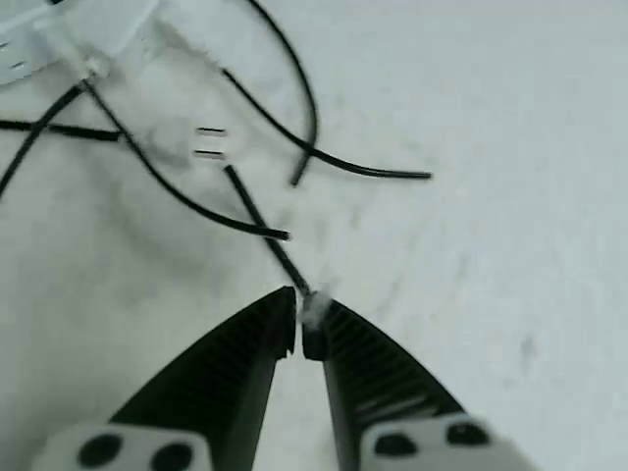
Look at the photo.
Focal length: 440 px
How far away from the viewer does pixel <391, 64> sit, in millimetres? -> 244 millimetres.
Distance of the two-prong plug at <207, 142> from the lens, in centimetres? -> 22.6 centimetres.
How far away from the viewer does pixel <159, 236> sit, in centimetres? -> 21.4 centimetres.
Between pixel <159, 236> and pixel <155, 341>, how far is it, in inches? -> 1.9 inches.
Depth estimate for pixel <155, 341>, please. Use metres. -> 0.202 metres.
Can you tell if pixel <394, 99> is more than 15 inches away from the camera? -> No.
